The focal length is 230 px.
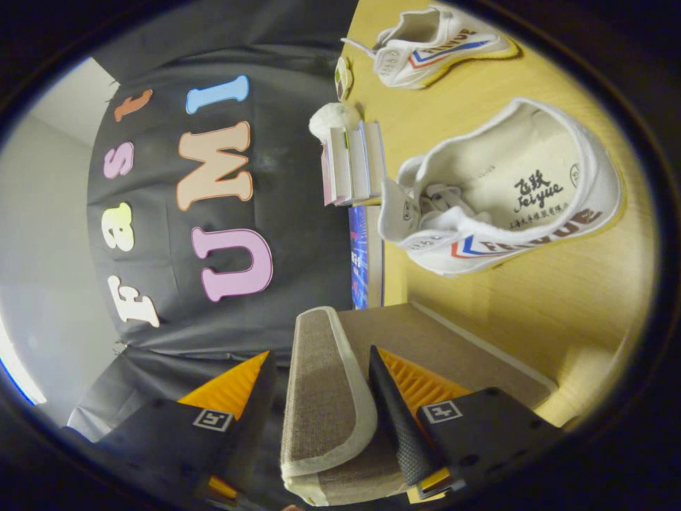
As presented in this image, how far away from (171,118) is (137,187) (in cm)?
38.9

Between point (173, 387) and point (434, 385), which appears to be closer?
point (434, 385)

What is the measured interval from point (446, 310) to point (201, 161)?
3.061 feet

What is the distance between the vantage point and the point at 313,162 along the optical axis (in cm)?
76.4

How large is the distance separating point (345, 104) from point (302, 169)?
364 mm

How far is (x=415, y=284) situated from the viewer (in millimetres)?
338

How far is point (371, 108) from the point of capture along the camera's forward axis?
1.377 ft

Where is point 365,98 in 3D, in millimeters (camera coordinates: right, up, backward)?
(71, 434, -436)

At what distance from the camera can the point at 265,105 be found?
68.7 cm

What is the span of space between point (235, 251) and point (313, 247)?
29.1 centimetres

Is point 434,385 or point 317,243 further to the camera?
point 317,243

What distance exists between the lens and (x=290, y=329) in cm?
87.8

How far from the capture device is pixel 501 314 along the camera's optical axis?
0.156m

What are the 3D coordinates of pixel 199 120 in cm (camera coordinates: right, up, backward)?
(-55.2, 64.7, -66.1)

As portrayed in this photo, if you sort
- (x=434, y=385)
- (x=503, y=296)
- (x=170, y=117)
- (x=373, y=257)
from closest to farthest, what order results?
(x=434, y=385), (x=503, y=296), (x=373, y=257), (x=170, y=117)

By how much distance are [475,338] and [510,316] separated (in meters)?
0.054

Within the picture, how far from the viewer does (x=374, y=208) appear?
1.409 feet

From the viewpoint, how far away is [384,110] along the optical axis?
1.173 ft

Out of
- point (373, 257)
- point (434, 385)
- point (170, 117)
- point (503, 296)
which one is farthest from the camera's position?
point (170, 117)

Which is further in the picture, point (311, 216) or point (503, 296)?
point (311, 216)

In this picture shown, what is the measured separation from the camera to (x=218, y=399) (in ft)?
0.238

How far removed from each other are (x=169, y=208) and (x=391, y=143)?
33.07 inches

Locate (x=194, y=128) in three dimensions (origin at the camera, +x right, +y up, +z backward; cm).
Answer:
(-57.0, 60.6, -66.6)
